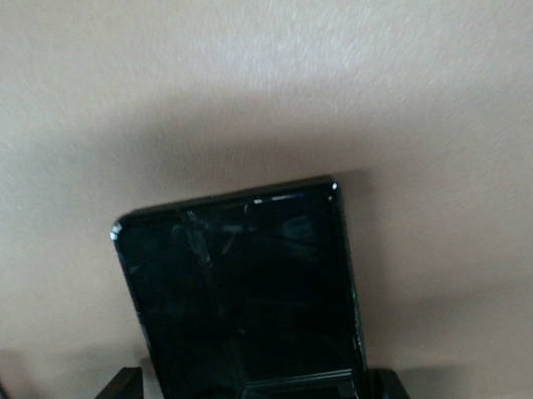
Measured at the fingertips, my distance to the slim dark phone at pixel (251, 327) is 5 cm.
